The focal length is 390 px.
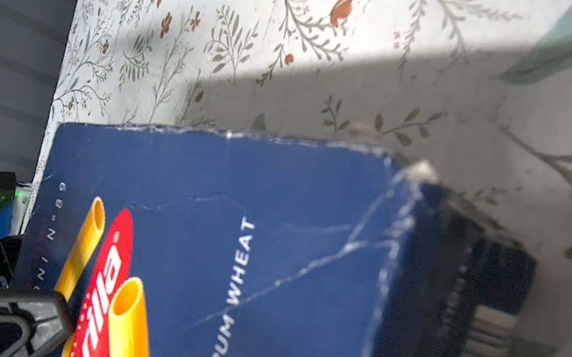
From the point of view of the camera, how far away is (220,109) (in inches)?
8.81

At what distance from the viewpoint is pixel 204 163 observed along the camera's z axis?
0.093 m

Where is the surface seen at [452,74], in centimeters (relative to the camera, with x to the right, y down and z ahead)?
(5.3, -3.0, 13.2)

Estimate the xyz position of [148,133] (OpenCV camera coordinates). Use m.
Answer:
(-0.042, -0.012, 0.120)

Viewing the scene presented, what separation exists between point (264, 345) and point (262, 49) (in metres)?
0.169

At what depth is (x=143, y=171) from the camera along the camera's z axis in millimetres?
118

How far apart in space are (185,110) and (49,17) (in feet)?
1.372

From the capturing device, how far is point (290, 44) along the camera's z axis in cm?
19.4

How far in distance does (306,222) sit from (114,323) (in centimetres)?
7.5

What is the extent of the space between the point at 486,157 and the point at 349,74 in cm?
6.5

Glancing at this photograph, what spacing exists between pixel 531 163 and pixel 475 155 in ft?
0.049

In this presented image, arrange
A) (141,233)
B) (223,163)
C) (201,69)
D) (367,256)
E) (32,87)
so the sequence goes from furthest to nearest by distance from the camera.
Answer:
(32,87) > (201,69) > (141,233) > (223,163) > (367,256)

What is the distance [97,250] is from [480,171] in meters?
0.125

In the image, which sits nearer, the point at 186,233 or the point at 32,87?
the point at 186,233

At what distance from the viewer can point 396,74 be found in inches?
5.76

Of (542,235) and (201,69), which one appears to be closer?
(542,235)

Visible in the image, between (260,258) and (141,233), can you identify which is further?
(141,233)

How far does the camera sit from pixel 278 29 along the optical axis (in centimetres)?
20.3

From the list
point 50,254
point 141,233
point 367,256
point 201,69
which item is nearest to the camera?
point 367,256

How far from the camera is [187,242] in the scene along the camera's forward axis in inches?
3.56

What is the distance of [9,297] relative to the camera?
125 mm

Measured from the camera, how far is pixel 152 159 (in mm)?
115

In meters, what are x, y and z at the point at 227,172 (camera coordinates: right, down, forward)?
(-0.013, -0.001, 0.086)
